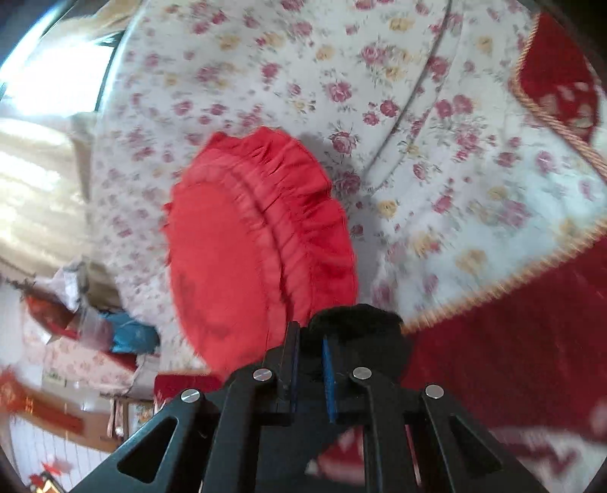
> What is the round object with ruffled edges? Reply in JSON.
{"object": "cushion"}
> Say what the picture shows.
A black gripper is in front of a round red frilled cushion resting on pale floral fabric.
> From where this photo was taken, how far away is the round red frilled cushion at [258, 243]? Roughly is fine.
The distance between the lens and the round red frilled cushion at [258, 243] is 0.22 m.
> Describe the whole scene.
The view is tilted, with a round red ruffled cushion on pale fabric printed with pink and yellow flowers. Dark red fabric edged with twisted cord lies to the right, and black gripper jaws reach in from the bottom. A bright window and a cluttered room are visible on the left.
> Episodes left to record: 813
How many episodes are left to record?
There are 813 episodes left to record.
